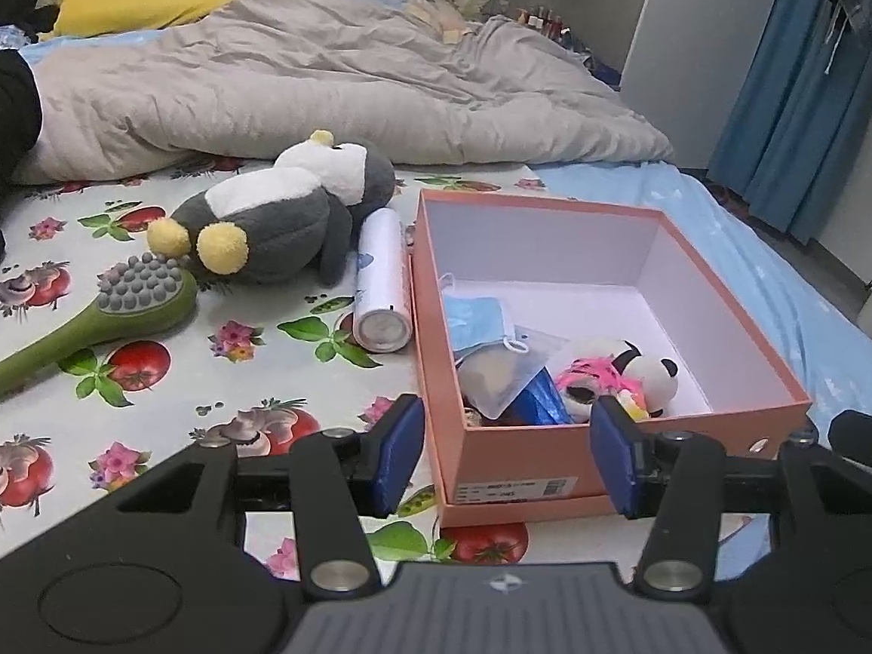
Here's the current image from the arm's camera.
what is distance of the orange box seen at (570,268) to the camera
Around 71.7cm

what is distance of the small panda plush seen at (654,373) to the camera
Around 52.0cm

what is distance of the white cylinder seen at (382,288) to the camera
Around 56.0cm

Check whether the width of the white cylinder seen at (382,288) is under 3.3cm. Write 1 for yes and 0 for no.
0

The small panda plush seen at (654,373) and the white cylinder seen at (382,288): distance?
Around 28.0cm

